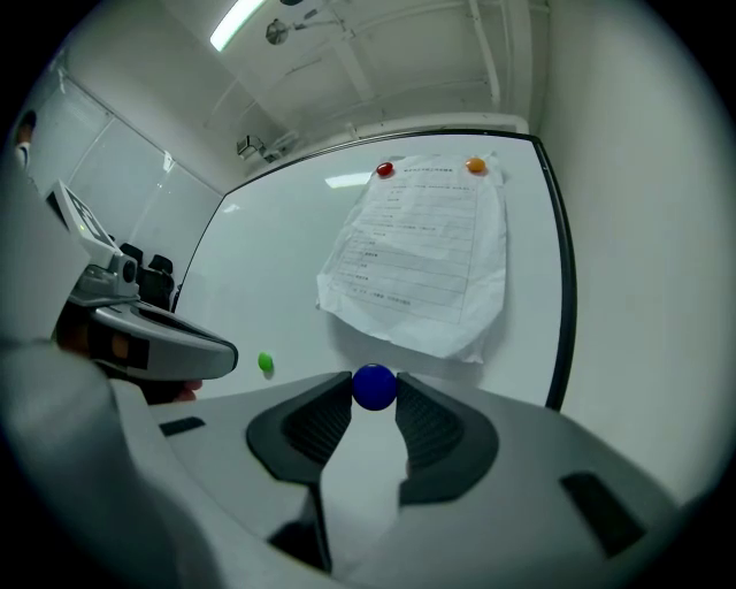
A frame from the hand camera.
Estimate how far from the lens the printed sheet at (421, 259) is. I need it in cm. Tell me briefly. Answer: That's 18.9 centimetres.
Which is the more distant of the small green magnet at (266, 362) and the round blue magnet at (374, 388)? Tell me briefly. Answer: The small green magnet is more distant.
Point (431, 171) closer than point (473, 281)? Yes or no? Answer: no
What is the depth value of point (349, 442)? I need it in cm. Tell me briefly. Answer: Its depth is about 16.2 centimetres.
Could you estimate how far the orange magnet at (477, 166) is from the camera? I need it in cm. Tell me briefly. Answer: 19.5 centimetres, roughly.
